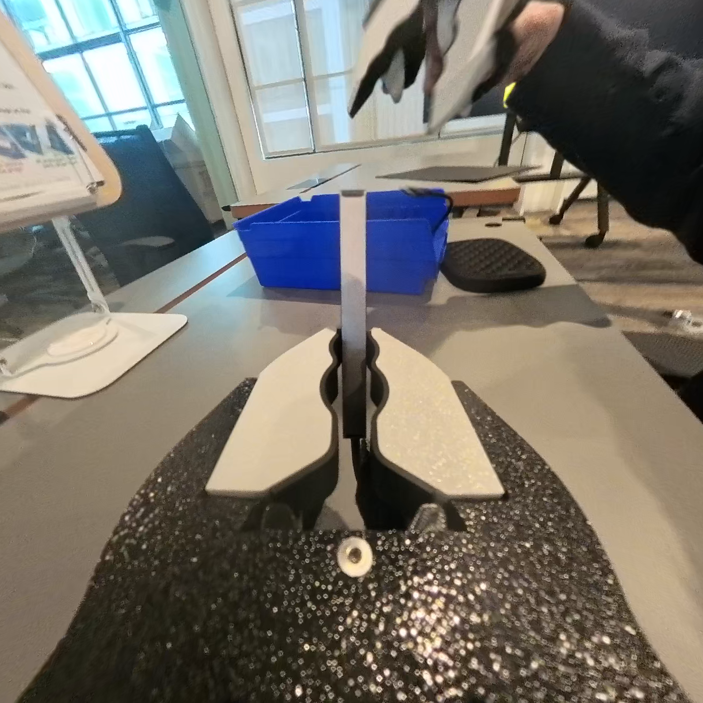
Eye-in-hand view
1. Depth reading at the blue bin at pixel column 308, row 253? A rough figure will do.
42 cm.
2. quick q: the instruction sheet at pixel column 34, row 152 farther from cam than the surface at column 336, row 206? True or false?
False.
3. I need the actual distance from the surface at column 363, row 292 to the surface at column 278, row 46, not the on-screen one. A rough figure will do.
470 cm.
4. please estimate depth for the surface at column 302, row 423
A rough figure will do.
8 cm.
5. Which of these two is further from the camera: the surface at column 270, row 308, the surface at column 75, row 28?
The surface at column 75, row 28.
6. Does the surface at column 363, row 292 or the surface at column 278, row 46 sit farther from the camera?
The surface at column 278, row 46.
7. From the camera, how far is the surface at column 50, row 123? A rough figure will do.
35 cm.
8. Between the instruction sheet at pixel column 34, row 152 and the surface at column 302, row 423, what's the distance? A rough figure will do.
48 cm.
